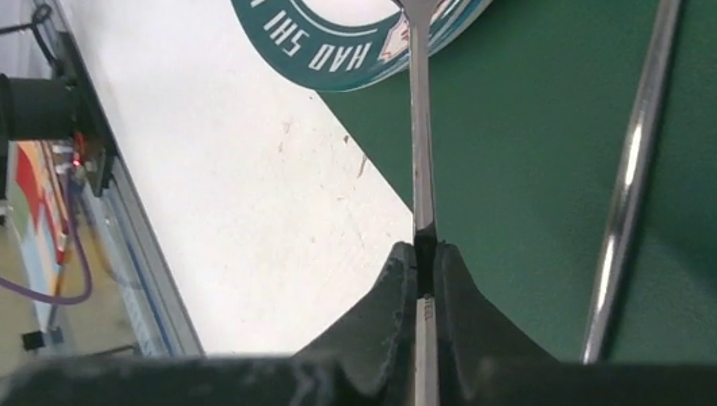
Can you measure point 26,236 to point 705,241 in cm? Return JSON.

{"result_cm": 101.4}

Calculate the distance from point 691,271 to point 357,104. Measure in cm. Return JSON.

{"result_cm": 16.2}

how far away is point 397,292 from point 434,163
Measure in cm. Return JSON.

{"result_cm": 13.2}

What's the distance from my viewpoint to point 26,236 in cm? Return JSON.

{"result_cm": 96.7}

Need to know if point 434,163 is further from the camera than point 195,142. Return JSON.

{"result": false}

